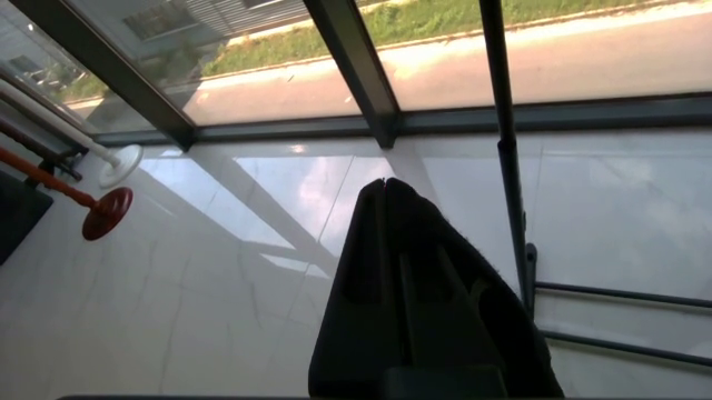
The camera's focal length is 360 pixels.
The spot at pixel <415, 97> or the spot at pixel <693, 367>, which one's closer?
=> the spot at pixel <693, 367>
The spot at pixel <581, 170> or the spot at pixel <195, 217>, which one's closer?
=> the spot at pixel <581, 170>
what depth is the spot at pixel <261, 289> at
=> 122.3cm
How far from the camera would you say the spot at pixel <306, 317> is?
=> 110.9cm
